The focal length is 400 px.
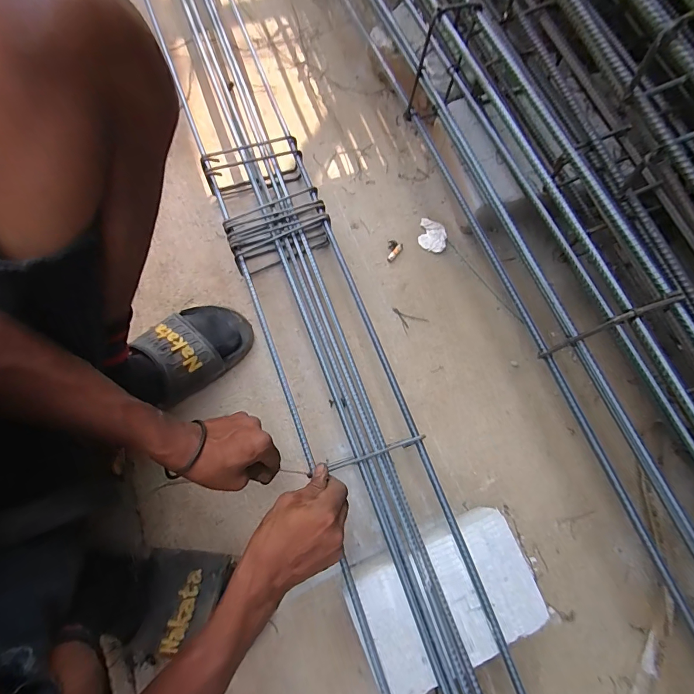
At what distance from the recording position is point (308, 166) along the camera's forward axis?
0.675m

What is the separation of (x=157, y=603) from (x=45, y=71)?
0.505 m

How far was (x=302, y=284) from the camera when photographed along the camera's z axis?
0.599 metres

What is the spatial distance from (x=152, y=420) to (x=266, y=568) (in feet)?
0.539

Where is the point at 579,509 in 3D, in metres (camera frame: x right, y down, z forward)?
(0.316, 0.220, 0.536)

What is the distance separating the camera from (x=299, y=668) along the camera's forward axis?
482 millimetres

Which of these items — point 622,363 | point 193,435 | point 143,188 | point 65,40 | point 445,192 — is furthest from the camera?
point 445,192

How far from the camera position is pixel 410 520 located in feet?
1.486

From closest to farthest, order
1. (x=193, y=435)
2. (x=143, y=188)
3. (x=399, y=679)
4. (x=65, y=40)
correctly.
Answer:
(x=65, y=40) → (x=143, y=188) → (x=193, y=435) → (x=399, y=679)

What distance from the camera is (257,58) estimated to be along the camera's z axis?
0.740 m

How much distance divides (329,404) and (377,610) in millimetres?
250

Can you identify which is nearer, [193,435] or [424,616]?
[193,435]

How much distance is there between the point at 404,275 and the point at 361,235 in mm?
97

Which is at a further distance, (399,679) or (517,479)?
(517,479)

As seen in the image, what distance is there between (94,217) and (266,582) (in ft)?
1.078

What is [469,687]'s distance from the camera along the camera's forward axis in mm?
411

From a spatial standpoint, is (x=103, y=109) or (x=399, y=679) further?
(x=399, y=679)

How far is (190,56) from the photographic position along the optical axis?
0.736m

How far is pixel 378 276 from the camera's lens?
0.625 metres

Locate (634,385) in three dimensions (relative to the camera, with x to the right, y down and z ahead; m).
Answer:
(0.425, 0.057, 0.585)

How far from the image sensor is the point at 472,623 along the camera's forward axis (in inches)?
16.90

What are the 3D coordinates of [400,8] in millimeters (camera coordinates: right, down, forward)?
(94, -596, 696)

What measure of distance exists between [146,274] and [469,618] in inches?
24.91
